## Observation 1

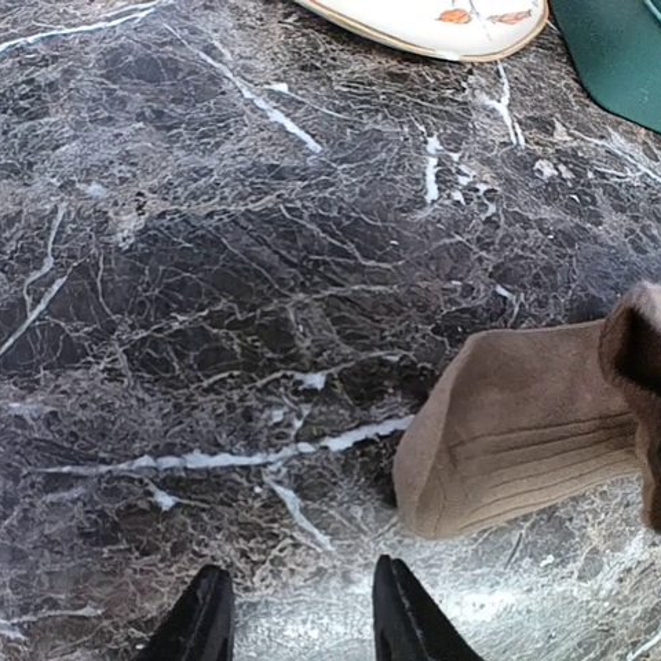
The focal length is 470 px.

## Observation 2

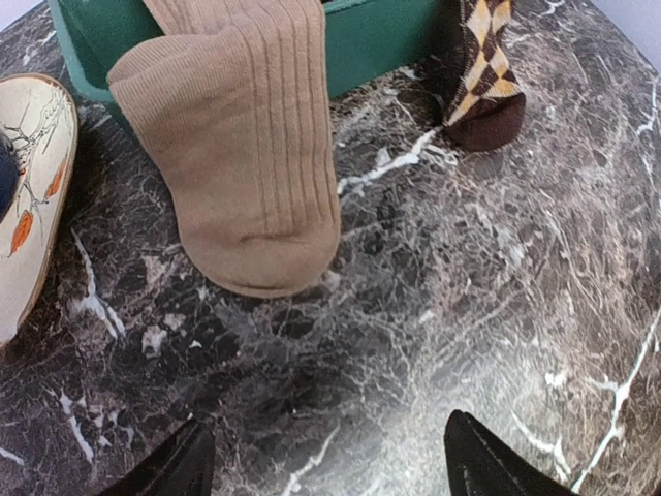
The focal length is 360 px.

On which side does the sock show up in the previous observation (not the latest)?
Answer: right
